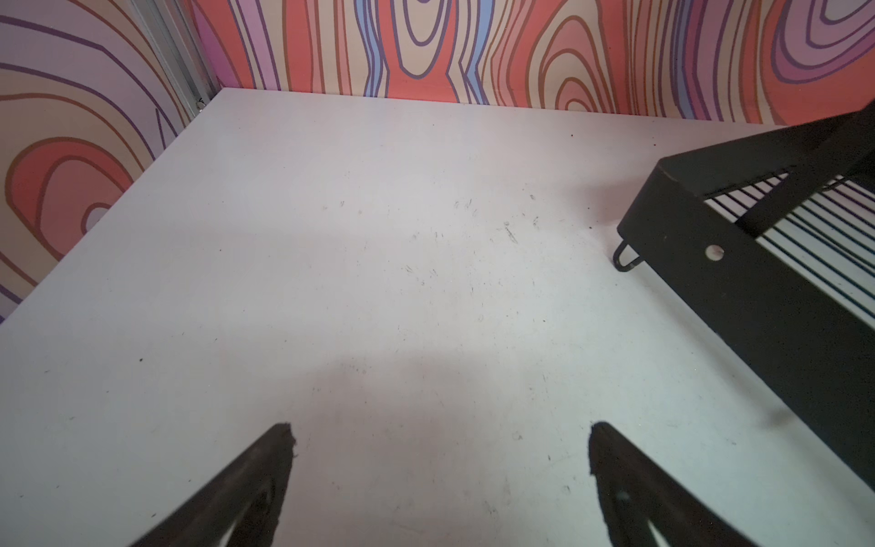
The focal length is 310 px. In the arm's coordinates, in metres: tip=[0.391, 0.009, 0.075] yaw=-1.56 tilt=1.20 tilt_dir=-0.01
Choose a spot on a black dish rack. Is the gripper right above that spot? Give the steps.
Black dish rack: at (748, 221)
Spot straight below the gripper: (427, 484)
Error right in the picture: about 0.153 m
Error up in the picture: about 0.091 m
Picture right, in the arm's axes = (cos(yaw), sin(yaw)) = (cos(-1.56), sin(-1.56)) = (0.011, -1.000)
Picture up, in the arm's axes = (-sin(yaw), cos(yaw)) = (1.000, 0.011)
Move = error right * picture right + error up * picture up = 0.153 * (0.011, -1.000) + 0.091 * (1.000, 0.011) = (0.093, -0.152) m
Target = tip + move = (0.391, 0.009) + (0.093, -0.152) = (0.484, -0.143) m
Length of the move = sqrt(0.093^2 + (-0.152)^2) = 0.178 m
Lined up (within 0.02 m)? 0.178 >= 0.02, so no
